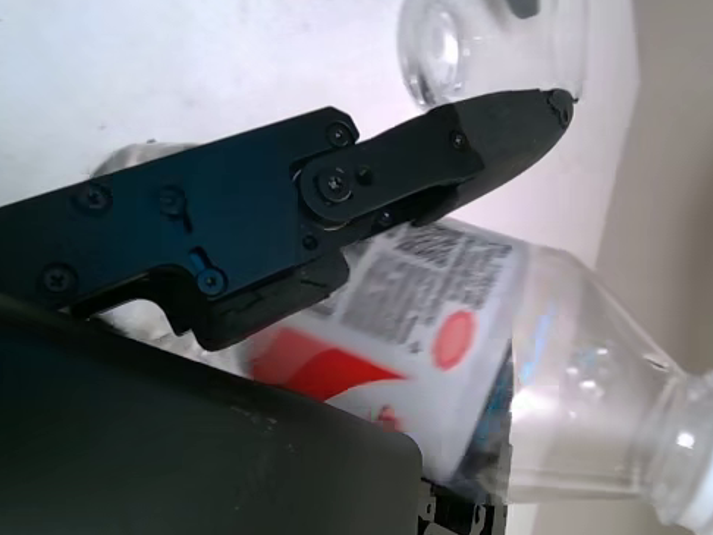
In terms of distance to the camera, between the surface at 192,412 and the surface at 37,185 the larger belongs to the surface at 37,185.
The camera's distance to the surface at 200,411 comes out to 6.2 cm.
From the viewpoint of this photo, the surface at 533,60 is 27.8 cm away.
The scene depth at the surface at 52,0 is 15.9 cm.
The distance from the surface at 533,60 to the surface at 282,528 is 26.4 cm.
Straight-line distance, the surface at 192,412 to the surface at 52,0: 14.5 cm.
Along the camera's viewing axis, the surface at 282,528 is 6.9 cm out.
